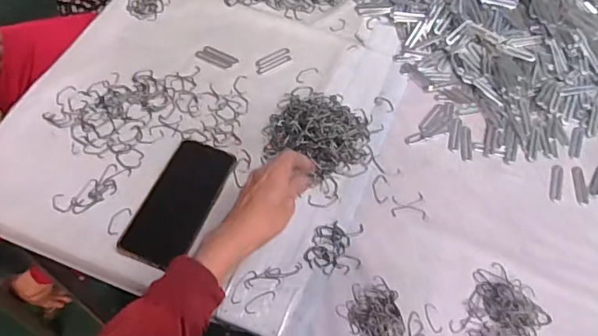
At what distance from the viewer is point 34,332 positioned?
1083 millimetres

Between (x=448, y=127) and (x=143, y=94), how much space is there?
0.43 m

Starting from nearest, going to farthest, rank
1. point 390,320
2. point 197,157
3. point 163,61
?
point 390,320
point 197,157
point 163,61

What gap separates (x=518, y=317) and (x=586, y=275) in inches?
4.45

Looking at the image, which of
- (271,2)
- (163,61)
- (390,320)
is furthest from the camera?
(271,2)

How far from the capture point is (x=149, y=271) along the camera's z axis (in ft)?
1.76

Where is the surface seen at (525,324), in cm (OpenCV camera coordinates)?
(25.2, 17.5, 54.4)

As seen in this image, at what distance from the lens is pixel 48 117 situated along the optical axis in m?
0.63

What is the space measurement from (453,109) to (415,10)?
0.19 meters

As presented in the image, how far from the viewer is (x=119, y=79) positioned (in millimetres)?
676

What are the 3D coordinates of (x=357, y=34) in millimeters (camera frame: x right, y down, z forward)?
(92, -212, 768)

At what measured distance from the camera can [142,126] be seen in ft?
2.10

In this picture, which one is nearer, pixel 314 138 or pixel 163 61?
pixel 314 138

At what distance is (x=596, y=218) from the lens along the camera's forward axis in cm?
62.5

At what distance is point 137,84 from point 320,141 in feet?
0.90

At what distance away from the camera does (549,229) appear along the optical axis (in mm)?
613

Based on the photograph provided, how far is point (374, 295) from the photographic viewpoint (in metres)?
0.55

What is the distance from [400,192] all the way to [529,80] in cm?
27.6

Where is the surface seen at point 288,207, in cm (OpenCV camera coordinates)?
(-1.0, 3.9, 47.5)

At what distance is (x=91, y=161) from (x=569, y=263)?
0.60 m

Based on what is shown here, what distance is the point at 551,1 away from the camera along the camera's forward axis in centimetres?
76.4

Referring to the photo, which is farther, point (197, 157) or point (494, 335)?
point (197, 157)

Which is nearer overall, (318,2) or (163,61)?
(163,61)
